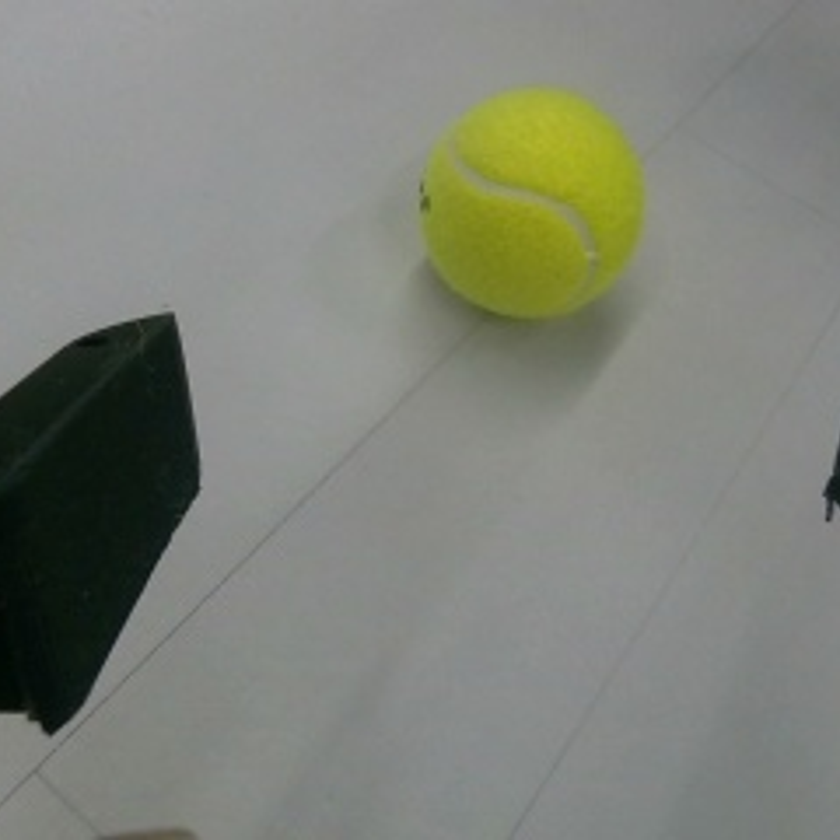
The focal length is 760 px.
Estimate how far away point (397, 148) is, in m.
0.281
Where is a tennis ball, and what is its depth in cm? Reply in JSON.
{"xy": [533, 180], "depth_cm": 19.8}
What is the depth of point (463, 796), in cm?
17.6
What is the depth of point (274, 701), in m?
0.179
